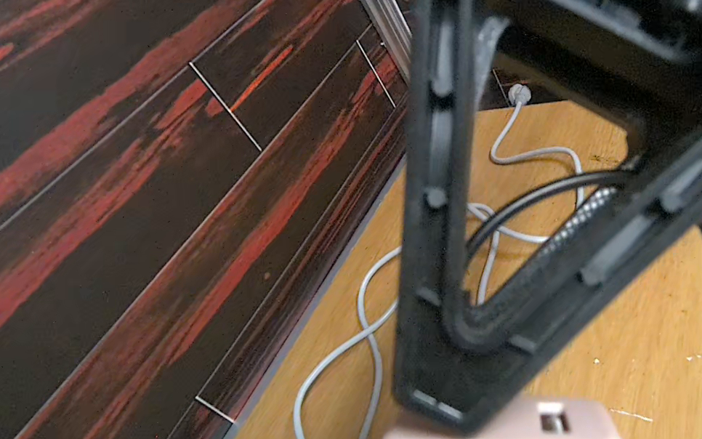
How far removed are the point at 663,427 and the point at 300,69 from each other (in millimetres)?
532

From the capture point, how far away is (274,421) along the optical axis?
20.94 inches

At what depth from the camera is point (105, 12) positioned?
499 millimetres

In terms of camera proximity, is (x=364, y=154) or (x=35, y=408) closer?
(x=35, y=408)

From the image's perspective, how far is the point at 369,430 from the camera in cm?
45.5

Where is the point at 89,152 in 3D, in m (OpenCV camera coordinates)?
(-0.208, -0.053, 0.491)

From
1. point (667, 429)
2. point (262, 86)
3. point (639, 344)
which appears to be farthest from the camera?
point (262, 86)

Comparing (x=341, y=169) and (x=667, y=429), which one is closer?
(x=667, y=429)

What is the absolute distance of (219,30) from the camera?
1.865ft

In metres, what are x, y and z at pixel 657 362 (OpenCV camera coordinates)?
(0.233, 0.105, 0.332)

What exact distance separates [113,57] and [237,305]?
0.822ft

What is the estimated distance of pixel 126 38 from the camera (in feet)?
1.673

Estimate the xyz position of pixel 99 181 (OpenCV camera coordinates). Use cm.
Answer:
(-20.2, -3.1, 49.7)

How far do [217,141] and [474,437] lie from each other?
52.6cm

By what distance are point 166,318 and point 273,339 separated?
0.122 m

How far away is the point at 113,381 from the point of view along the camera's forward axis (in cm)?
50.7

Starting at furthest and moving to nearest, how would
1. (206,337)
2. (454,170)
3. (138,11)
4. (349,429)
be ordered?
(206,337) > (138,11) > (349,429) > (454,170)

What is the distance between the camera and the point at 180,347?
1.786 feet

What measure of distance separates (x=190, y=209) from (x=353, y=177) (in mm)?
223

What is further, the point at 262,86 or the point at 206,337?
the point at 262,86

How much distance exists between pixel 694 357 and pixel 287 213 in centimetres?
46.0

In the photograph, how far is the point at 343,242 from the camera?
688 mm

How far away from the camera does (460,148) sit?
6.6cm
